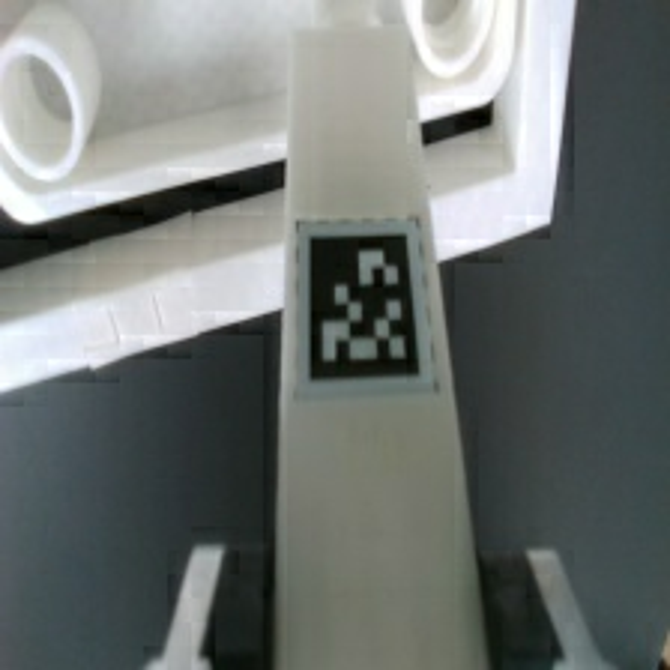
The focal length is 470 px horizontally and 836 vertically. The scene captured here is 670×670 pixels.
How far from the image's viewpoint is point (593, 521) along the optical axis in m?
0.355

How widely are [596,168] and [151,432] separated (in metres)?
0.261

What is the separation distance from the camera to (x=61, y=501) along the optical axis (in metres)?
0.284

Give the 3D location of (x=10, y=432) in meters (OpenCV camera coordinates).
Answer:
(-0.183, 0.032, 0.263)

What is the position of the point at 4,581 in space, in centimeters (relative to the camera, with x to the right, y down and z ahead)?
(-21.3, 9.0, 30.0)

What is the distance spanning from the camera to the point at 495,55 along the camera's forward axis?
0.196m

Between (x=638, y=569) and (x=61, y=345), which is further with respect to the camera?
(x=638, y=569)

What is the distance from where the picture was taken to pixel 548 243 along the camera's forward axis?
0.266 metres

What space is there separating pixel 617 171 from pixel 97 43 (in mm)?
259

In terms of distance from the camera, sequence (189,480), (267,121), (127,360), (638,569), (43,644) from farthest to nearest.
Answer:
1. (638,569)
2. (43,644)
3. (189,480)
4. (127,360)
5. (267,121)

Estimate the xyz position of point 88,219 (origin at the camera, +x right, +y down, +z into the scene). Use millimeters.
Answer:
(-120, -30, 227)

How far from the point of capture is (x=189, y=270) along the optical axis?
21.2 cm

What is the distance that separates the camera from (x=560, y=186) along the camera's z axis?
25.4 centimetres

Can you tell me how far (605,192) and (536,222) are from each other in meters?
0.061

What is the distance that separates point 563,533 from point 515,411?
0.302 feet

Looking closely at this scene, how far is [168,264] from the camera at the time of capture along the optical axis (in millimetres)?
216

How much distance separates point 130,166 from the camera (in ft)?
0.646

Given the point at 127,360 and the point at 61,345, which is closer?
the point at 61,345

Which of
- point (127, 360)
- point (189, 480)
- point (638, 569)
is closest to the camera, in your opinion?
point (127, 360)

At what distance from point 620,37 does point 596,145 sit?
32 mm

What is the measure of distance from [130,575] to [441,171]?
0.246 metres

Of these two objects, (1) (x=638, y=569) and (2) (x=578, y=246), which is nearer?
(2) (x=578, y=246)

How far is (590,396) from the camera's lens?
1.015 ft
